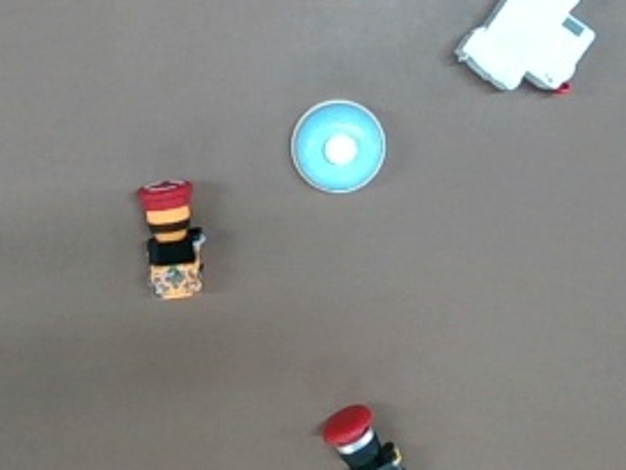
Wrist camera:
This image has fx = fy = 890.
**Question:** Guess how far the surface at [218, 184] is from the lens. Use inches.
**Answer:** 24.3

**Question:** From the camera, how far is the surface at [393, 276], in inches?
**Answer:** 24.8

**Question:** distance from camera to the surface at [512, 83], in inches?
**Answer:** 22.7

**Question:** Depth reading at the surface at [572, 209], in inches?
**Answer:** 24.6

**Question:** How far is the surface at [138, 10] from where the picture was taken, in inches?
**Answer:** 23.5

